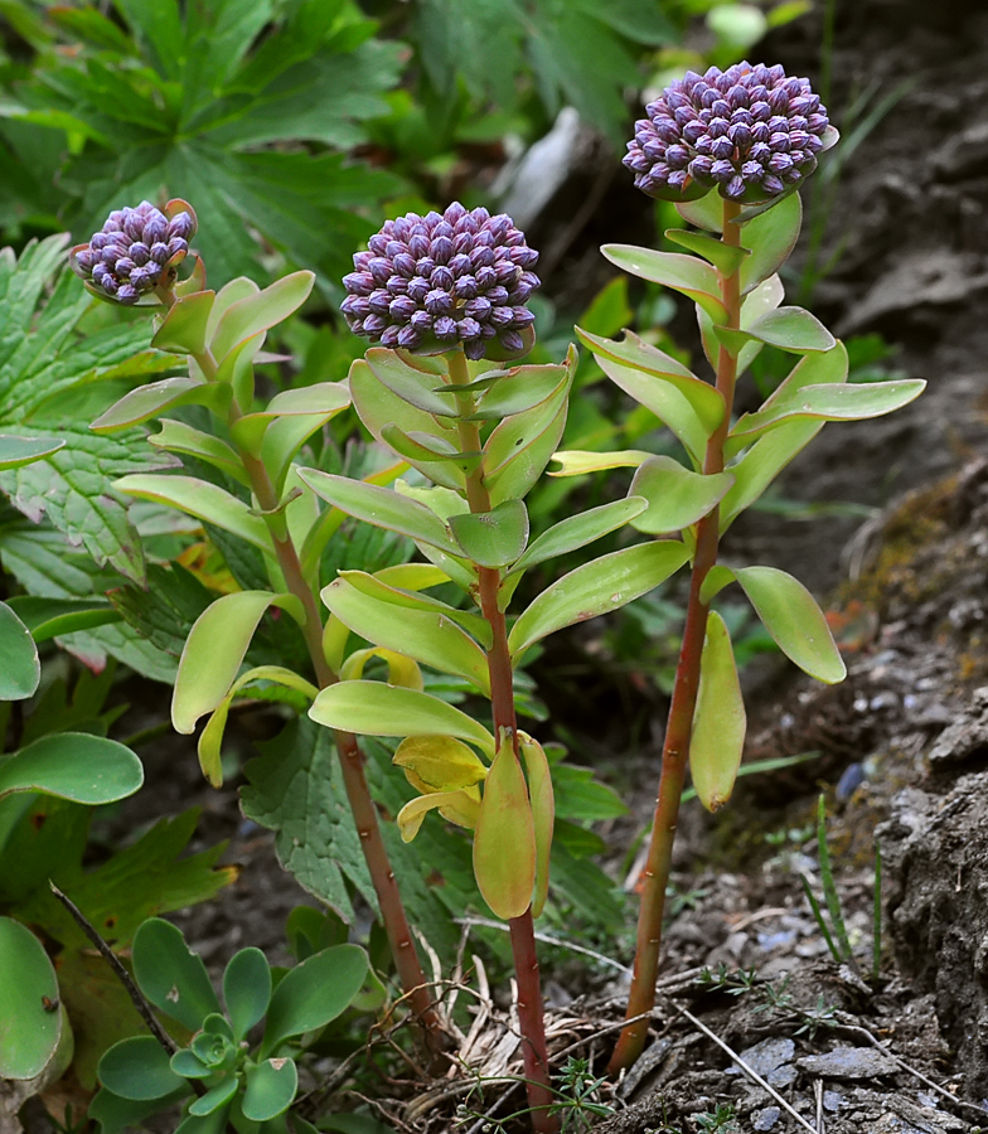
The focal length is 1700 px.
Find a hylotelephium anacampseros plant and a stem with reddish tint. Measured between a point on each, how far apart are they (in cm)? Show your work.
Hylotelephium anacampseros plant: pixel (723, 456), depth ≈ 37.0 cm
Stem with reddish tint: pixel (683, 704), depth ≈ 37.9 cm
Offset across the image ≈ 5.5 cm
Depth offset = 37.9 - 37.0 = 0.9 cm
Total distance = sqrt(offset across the image^2 + depth offset^2) = sqrt(5.5^2 + 0.9^2) = 5.6 cm
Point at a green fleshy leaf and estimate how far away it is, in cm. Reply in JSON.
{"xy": [717, 718], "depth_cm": 37.0}
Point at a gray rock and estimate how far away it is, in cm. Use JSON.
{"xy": [848, 1064], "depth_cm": 38.5}
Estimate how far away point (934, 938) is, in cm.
40.6
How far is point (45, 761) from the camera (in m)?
0.40
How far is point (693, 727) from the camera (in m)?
0.38
